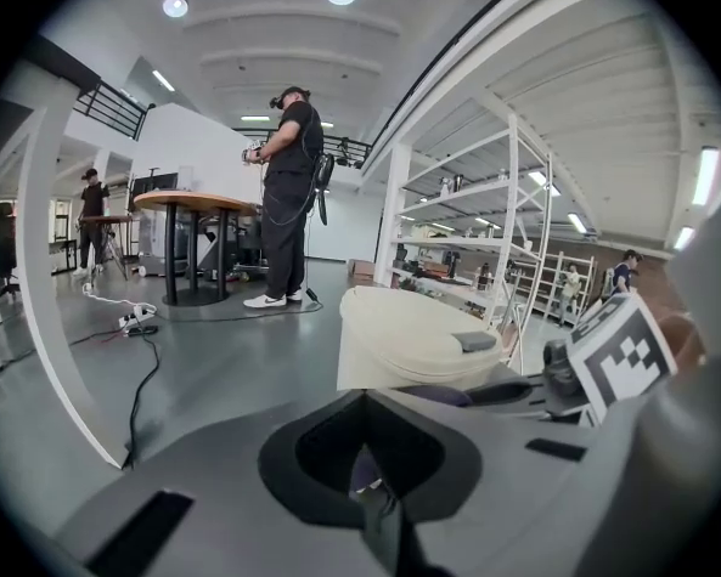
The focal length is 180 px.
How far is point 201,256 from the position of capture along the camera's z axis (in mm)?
1628

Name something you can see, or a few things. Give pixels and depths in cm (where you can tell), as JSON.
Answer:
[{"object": "round desk", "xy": [196, 201]}, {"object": "person", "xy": [288, 169], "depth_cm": 100.2}]

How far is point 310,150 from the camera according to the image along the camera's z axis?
1040 millimetres

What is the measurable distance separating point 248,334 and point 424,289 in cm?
239.5

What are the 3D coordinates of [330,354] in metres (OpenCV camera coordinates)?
(-0.148, 0.318, 0.848)

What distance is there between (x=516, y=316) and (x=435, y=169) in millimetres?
1696

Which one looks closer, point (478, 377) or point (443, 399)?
point (443, 399)

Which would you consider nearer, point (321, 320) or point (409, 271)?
point (321, 320)

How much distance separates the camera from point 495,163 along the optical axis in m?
1.315

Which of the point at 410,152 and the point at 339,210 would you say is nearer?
the point at 410,152

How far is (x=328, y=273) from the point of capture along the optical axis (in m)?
3.269

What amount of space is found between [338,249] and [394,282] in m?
3.544

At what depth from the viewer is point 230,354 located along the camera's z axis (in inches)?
26.73

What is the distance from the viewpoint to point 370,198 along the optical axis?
5.934 meters

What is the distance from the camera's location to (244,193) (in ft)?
9.604

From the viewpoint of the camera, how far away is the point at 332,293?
6.427 feet

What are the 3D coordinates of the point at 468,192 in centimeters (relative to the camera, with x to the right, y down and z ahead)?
(88.6, -80.1, 129.7)

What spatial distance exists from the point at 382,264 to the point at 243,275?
194.8 centimetres
